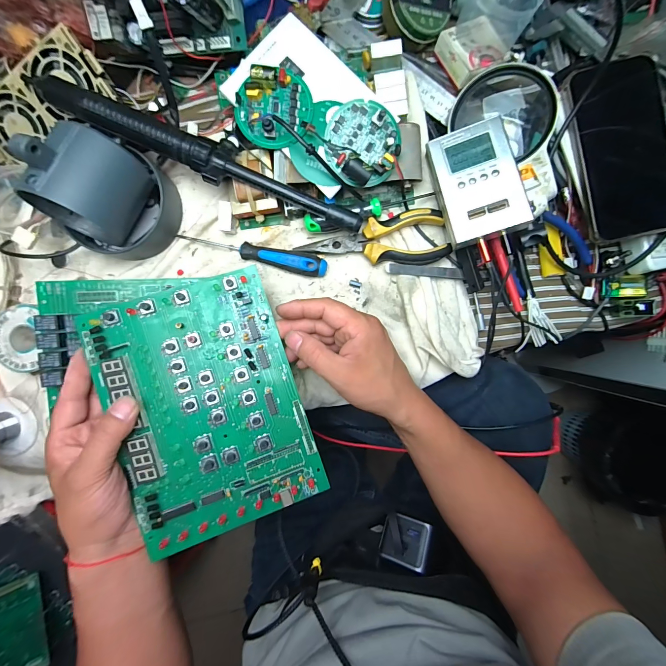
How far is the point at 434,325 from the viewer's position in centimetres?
32.3

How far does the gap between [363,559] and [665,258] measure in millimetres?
457

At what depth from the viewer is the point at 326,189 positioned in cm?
30.8

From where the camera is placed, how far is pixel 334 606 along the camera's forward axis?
0.32 meters

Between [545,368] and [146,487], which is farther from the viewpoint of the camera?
[545,368]

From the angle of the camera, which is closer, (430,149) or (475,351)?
(430,149)

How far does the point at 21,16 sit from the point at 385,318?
1.386 feet

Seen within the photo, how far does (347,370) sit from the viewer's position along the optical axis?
0.901ft

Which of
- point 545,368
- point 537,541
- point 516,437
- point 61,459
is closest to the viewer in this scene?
point 61,459

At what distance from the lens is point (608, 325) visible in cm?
35.9

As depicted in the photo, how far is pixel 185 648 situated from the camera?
30.1cm

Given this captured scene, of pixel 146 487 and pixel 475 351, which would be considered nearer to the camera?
pixel 146 487

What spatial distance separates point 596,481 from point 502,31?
0.99m

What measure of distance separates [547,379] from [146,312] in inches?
43.08

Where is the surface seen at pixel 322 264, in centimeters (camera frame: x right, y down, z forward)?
(-1.1, -7.2, 33.6)

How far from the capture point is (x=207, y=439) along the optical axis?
0.931 ft

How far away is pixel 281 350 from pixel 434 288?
175mm

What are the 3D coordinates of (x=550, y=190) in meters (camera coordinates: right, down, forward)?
(0.204, -0.134, 0.297)

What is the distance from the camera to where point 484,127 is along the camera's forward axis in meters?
0.29

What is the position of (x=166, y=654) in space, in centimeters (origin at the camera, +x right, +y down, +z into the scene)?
(-14.6, 28.2, 28.4)

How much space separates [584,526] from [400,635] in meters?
1.09

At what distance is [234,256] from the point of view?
0.35 m

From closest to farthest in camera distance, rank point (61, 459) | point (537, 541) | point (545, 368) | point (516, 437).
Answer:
point (61, 459) < point (537, 541) < point (516, 437) < point (545, 368)
